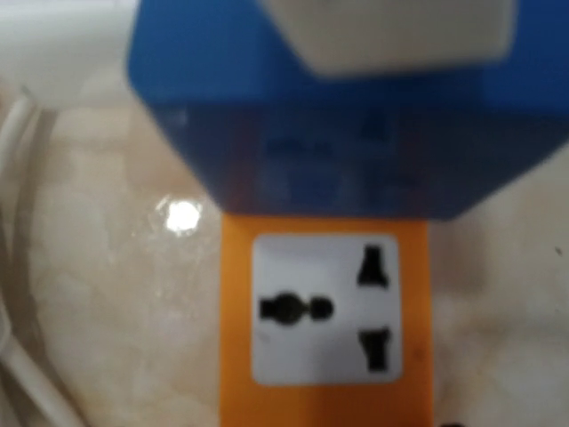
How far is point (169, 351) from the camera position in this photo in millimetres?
128

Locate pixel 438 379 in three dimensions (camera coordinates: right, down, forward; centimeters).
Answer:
(4.7, 4.9, 12.5)

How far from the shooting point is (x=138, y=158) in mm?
140

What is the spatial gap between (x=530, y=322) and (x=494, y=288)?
0.016m

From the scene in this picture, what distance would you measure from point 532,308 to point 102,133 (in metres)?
0.148

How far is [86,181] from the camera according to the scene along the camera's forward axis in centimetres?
13.8

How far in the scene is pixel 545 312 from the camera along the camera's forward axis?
0.425ft

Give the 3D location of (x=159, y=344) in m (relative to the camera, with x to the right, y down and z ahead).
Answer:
(-0.035, 0.038, 0.128)

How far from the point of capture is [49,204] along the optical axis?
0.137 m

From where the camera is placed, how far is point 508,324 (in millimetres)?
129

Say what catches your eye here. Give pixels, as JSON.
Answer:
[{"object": "white plug", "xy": [391, 31]}, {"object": "blurred blue adapter", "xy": [346, 115]}]

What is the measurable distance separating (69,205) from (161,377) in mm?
61

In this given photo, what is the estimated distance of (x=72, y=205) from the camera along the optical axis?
13.7cm

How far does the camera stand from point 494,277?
0.132 metres

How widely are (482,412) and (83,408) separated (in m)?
0.120
